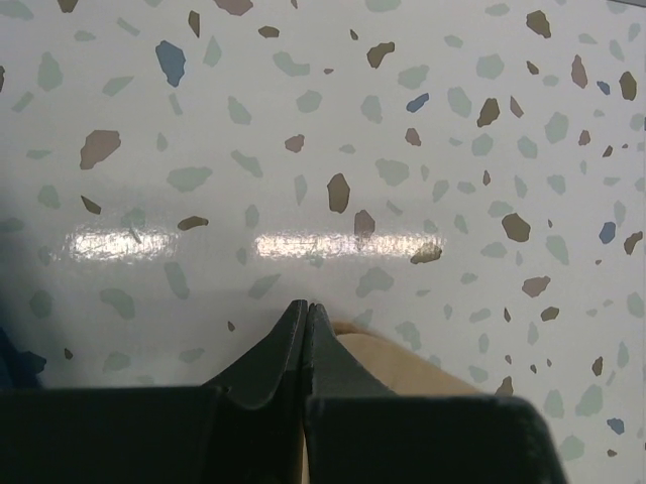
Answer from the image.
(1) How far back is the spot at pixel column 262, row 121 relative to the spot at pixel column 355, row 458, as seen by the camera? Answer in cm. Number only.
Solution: 16.8
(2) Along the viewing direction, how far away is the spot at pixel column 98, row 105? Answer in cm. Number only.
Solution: 17.9
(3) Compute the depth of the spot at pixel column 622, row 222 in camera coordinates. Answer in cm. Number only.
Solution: 25.7
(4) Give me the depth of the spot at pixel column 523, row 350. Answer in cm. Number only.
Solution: 23.7
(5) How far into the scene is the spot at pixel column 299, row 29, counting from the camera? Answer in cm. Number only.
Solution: 20.3
